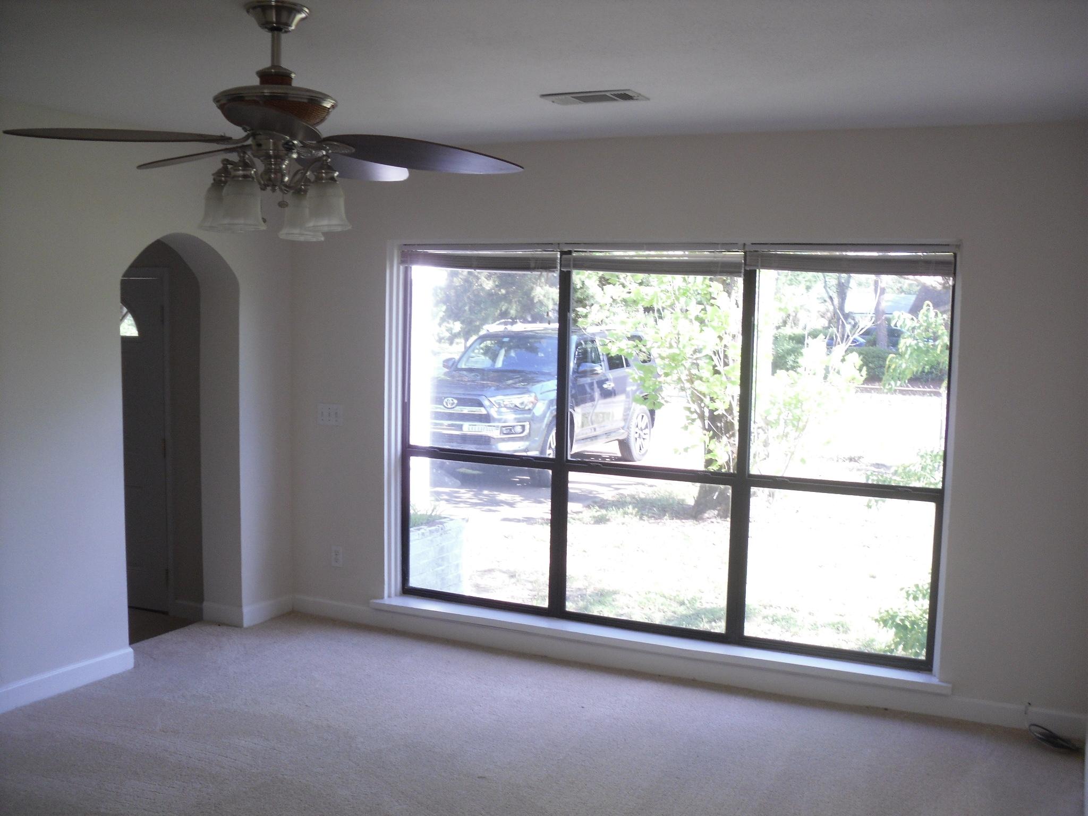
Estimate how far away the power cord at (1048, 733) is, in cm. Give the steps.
Endpoints: (1025, 703), (1081, 750)
True size: about 28.6 cm
Size in pixels = sqrt((1081 - 1025)^2 + (750 - 703)^2) = 73 px
Focal length: about 1100 px
Depth = focal length * true size / size in pixels = 1100 * 28.6 / 73 = 431.0 cm
